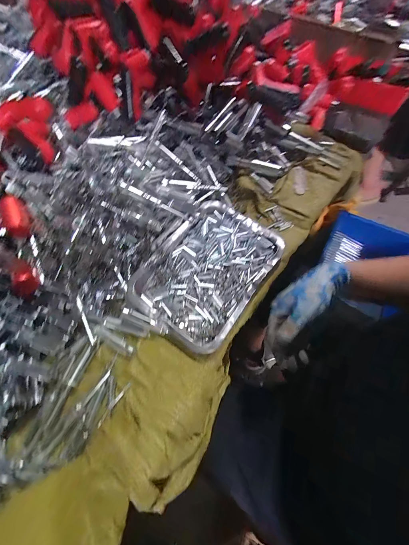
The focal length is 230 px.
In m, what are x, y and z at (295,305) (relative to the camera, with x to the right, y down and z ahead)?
(0.125, 0.045, 0.321)

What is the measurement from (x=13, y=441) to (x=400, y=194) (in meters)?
1.784

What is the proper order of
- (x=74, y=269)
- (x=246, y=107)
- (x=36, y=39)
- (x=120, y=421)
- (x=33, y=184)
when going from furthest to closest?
1. (x=36, y=39)
2. (x=246, y=107)
3. (x=33, y=184)
4. (x=74, y=269)
5. (x=120, y=421)

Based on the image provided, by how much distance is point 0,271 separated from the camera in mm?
340

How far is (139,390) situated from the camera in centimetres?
34.3

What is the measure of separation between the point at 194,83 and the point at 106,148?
260 millimetres

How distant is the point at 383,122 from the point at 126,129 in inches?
28.28

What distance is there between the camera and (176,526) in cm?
70.3

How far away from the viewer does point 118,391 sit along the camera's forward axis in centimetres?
34.2

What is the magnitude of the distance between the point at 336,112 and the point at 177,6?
45.4 cm

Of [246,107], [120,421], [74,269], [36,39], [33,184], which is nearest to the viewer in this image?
[120,421]

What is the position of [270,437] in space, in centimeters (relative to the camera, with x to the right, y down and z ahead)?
(12.0, 30.2, 42.5)

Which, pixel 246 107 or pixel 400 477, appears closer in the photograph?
pixel 400 477

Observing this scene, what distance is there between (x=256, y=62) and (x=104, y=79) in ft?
1.159

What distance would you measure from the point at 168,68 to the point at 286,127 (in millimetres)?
299

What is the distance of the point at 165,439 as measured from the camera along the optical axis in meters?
0.325

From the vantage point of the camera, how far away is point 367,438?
1.299 ft

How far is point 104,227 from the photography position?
418 millimetres

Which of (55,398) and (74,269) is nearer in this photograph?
(55,398)

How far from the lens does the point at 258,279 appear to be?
0.390 meters

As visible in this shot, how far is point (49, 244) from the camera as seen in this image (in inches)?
15.54

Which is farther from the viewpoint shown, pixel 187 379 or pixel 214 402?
pixel 214 402

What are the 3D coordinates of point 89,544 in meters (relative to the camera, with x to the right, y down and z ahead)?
(-0.109, 0.256, 0.220)
